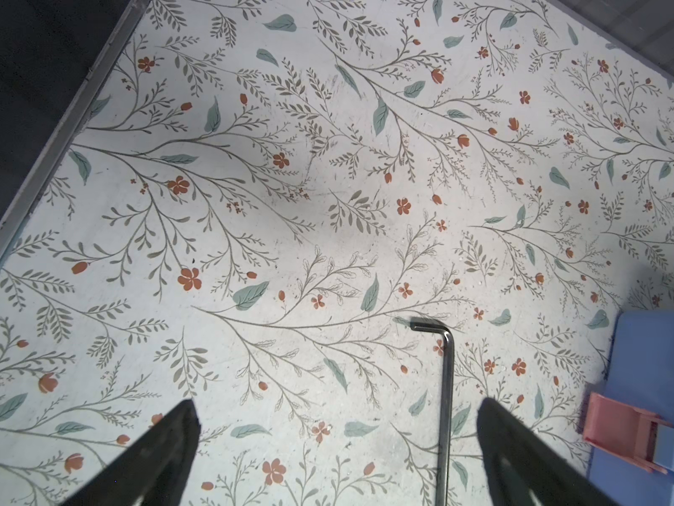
how far is the floral table seen at <282, 175> from point <359, 99> in real life
[a] 0.113 m [b] 0.024 m [c] 0.052 m [d] 0.011 m
-> [a]
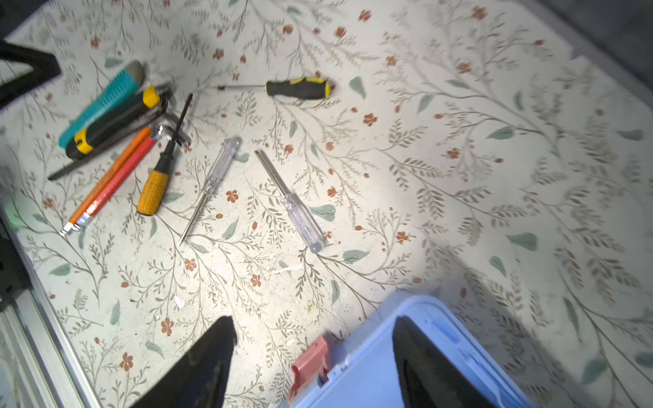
how far is the pink latch seen at <310, 364> from point <284, 135> in real life
[a] 0.116 m [b] 0.024 m [c] 0.254 m [d] 0.053 m
-> [c]
